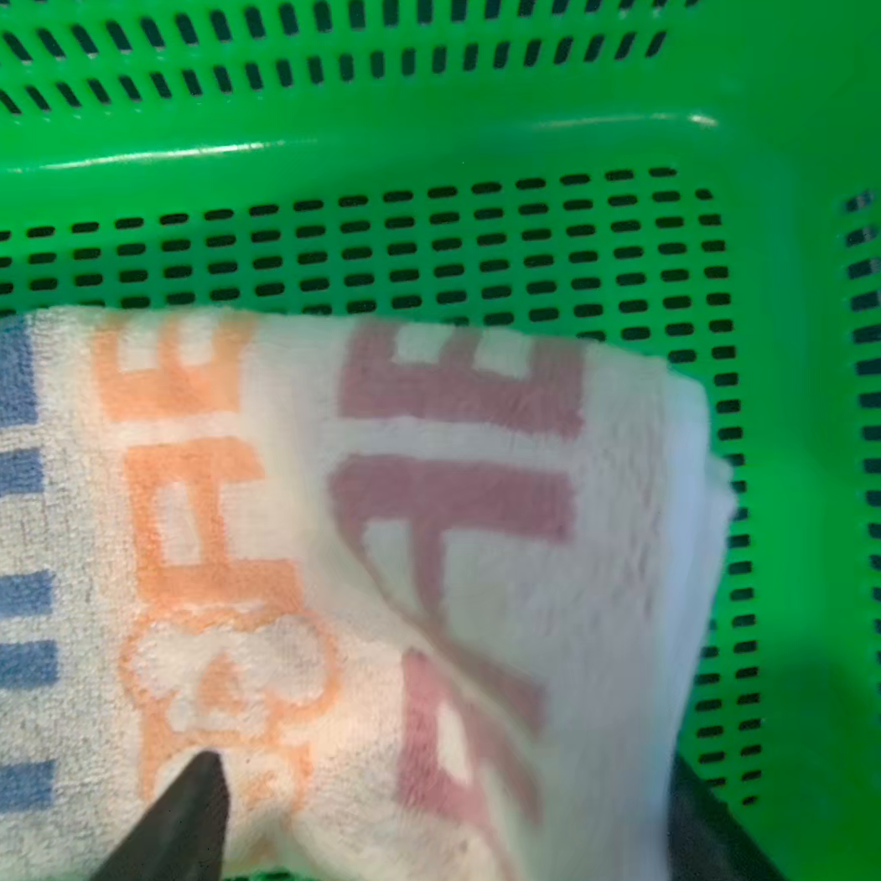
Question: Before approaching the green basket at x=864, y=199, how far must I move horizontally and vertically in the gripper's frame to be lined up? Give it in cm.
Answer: 10.3cm right, then 7.9cm up

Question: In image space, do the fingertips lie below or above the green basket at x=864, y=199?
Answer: below

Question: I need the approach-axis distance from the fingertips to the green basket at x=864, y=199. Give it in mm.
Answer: 71mm

